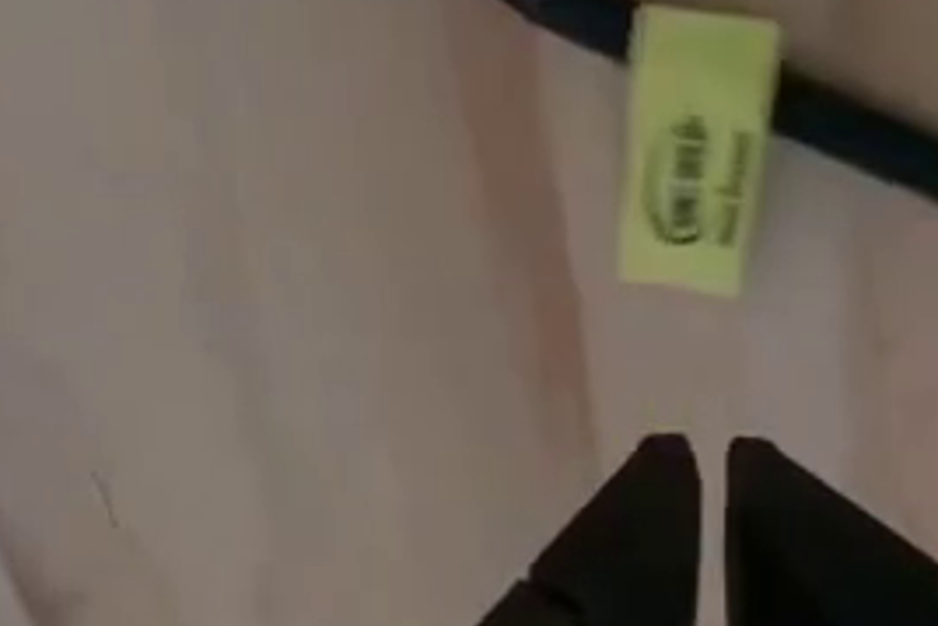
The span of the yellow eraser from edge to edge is 0.021 m.
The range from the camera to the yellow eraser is 0.172 m.
